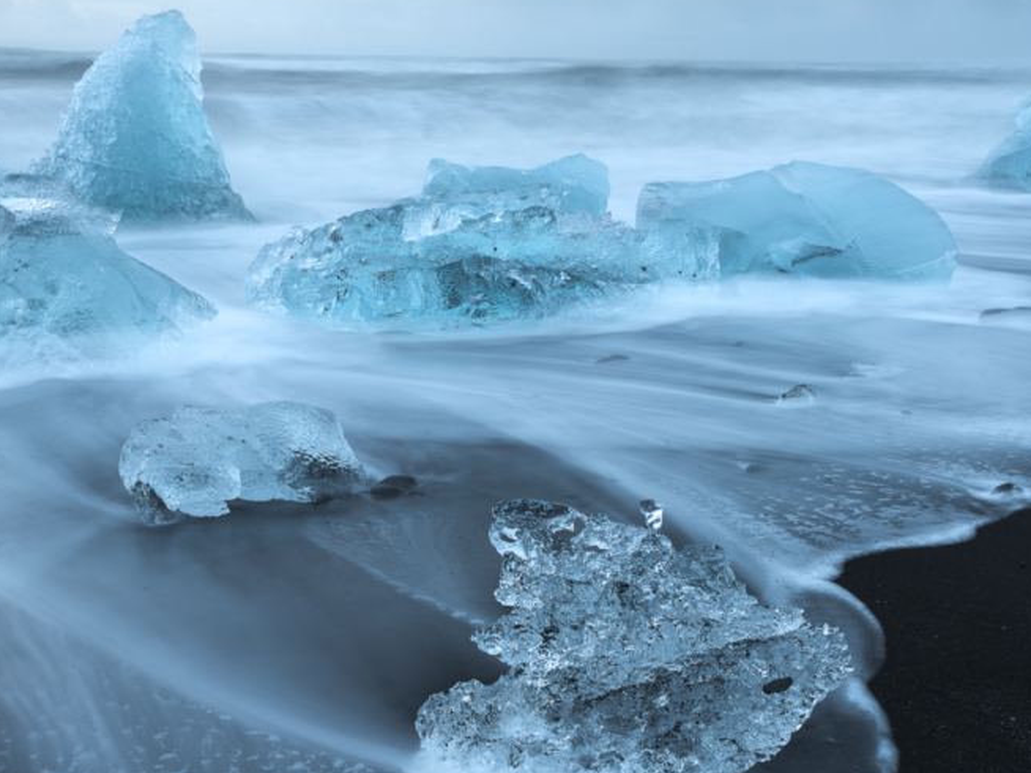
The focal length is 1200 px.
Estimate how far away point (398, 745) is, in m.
2.072
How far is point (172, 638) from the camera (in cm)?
236.0
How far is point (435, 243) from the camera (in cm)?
493.3
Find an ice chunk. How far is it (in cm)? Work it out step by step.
Location: (467, 265)
Opposite edges: (248, 278), (713, 253)
Span in pixels = √((713 − 248)² + (278 − 253)²) = 466 px
True span ≈ 190.0 cm
Depth = focal length × true span ÷ span in pixels = 1200 × 190.0 ÷ 466 = 489.3 cm
